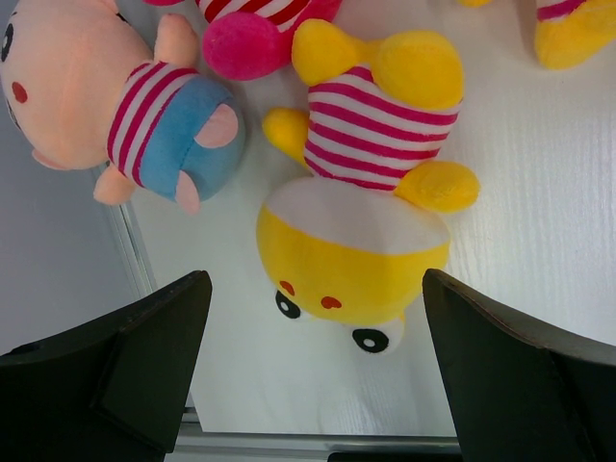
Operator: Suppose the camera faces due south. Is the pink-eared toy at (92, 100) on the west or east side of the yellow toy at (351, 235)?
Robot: east
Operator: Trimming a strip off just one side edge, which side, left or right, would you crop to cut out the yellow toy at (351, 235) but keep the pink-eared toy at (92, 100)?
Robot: right
